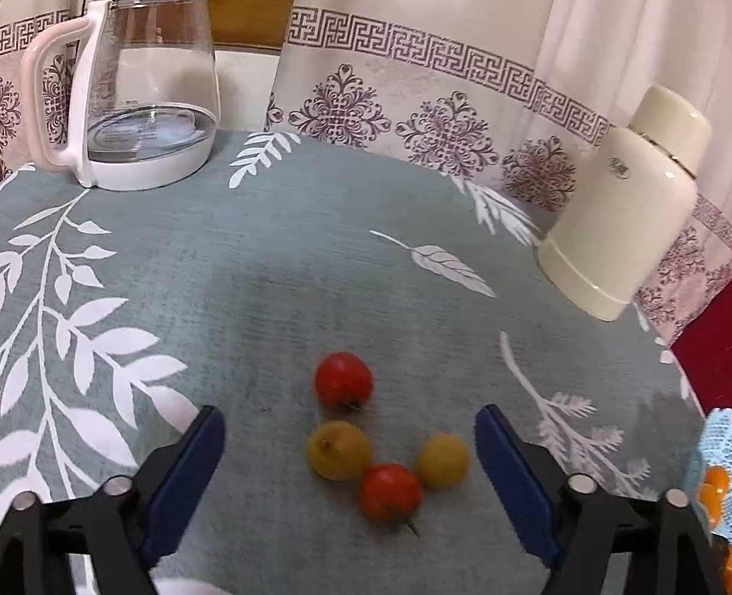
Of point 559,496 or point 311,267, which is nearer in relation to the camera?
point 559,496

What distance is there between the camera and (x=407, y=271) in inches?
10.79

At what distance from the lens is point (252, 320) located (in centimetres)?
20.2

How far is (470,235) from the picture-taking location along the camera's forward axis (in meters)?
0.356

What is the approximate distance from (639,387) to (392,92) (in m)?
0.449

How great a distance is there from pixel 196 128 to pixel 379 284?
23.2cm

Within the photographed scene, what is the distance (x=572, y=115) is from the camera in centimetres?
45.0

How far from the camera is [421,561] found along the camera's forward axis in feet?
0.427

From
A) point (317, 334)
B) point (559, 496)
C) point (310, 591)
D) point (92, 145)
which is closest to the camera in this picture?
point (559, 496)

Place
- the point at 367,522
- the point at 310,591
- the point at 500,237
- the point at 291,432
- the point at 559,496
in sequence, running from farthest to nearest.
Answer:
1. the point at 500,237
2. the point at 291,432
3. the point at 367,522
4. the point at 310,591
5. the point at 559,496

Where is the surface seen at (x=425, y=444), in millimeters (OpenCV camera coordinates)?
(28, 68, 160)

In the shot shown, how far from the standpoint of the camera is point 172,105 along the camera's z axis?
0.273 meters

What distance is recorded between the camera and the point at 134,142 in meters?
0.256

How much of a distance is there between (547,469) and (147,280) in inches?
8.82

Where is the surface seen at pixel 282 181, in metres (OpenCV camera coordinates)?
(-0.076, -0.109, 0.326)

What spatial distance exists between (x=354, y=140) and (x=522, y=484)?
1.601ft

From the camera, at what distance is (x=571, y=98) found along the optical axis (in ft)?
1.432

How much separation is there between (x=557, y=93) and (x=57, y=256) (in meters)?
0.632

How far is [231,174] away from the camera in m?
0.318

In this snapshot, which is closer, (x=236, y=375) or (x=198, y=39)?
(x=236, y=375)

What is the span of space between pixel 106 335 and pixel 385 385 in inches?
6.21

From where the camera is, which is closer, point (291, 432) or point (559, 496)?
point (559, 496)

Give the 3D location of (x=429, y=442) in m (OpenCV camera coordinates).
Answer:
(0.030, 0.067, 0.161)
